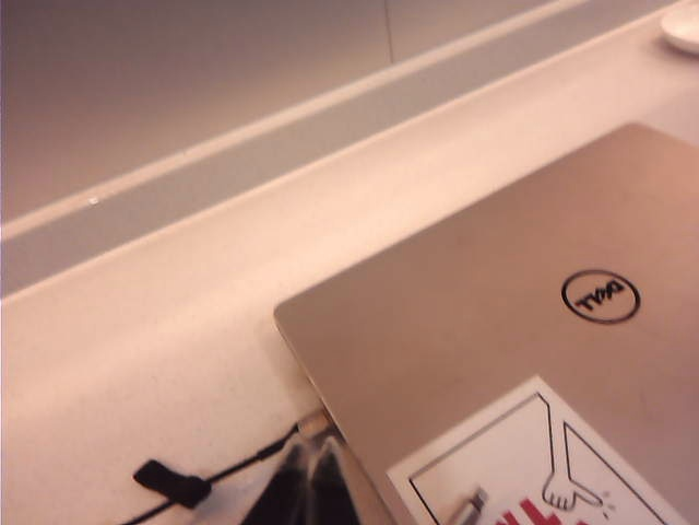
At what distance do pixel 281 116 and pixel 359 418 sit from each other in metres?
0.288

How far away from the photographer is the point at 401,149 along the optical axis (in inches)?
18.14

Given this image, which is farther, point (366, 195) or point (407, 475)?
point (366, 195)

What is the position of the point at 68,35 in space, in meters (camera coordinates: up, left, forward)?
(0.153, 0.194, 0.332)

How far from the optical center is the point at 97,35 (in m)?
0.341

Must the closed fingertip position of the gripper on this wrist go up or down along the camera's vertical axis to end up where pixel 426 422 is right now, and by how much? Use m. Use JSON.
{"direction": "down", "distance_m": 0.040}

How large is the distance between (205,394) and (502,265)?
199 millimetres

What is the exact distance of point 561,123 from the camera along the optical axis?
0.448 meters

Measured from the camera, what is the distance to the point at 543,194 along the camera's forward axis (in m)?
0.351

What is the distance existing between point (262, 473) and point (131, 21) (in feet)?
1.015

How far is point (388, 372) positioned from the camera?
26.8cm

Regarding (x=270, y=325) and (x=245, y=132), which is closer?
(x=270, y=325)

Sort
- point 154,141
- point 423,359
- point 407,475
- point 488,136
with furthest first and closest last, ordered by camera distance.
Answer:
point 488,136
point 154,141
point 423,359
point 407,475

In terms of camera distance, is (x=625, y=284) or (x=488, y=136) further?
(x=488, y=136)

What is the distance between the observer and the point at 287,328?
0.992 feet

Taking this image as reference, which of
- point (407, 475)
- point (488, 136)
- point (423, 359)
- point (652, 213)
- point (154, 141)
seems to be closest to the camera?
point (407, 475)

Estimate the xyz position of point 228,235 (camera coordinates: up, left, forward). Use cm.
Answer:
(2.3, 10.8, 41.1)

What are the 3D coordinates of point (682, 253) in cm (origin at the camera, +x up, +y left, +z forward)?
(0.6, -19.0, 29.3)

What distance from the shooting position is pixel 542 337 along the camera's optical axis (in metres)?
0.268

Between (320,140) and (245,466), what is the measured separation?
0.295m

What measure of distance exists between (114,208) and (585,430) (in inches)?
14.48

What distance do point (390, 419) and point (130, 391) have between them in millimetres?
172

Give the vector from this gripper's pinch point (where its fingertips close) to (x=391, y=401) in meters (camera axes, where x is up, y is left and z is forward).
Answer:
(-0.033, -0.026, 0.160)

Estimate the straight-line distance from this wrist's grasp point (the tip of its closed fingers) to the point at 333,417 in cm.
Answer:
16.5

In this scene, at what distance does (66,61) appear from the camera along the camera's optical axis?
341 mm

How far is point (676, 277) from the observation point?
0.281 m

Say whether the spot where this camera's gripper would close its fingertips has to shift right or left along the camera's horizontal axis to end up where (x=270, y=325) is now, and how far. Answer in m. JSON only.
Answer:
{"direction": "left", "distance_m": 0.050}
